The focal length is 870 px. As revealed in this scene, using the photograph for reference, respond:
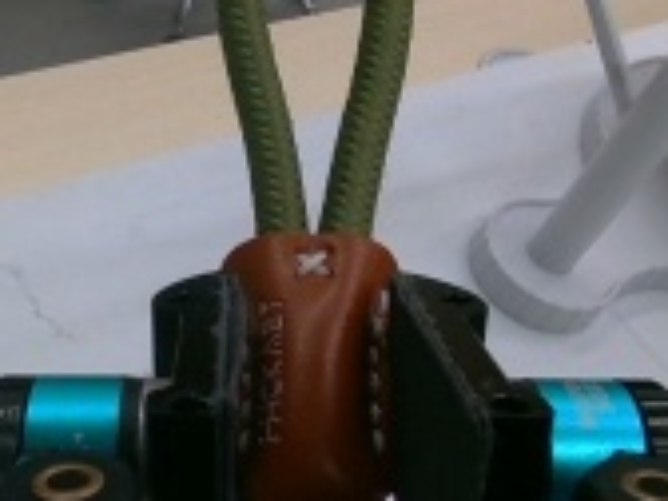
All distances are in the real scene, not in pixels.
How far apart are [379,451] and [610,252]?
11.72 inches

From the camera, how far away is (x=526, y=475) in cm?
7.6

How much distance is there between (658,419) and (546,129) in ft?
1.199

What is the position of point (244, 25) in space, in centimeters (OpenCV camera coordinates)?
(-1.3, -3.1, 12.1)

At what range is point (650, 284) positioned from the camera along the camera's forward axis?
380mm

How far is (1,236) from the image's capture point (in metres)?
0.299

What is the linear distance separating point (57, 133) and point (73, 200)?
0.195 feet

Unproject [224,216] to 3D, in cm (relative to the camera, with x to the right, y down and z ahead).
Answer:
(-4.4, -1.3, 33.8)

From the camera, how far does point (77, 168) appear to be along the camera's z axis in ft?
1.166

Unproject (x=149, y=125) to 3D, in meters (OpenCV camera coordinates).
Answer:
(-0.084, -0.056, 0.384)

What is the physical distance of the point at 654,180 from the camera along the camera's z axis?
41.1cm

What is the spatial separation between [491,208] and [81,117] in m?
0.184

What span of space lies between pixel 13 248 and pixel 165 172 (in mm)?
71

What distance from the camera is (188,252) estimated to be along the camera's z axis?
322 mm

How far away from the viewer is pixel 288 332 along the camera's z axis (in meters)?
0.097

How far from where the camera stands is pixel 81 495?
0.215ft

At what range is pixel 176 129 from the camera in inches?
15.23

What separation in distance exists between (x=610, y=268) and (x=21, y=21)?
119.2 centimetres
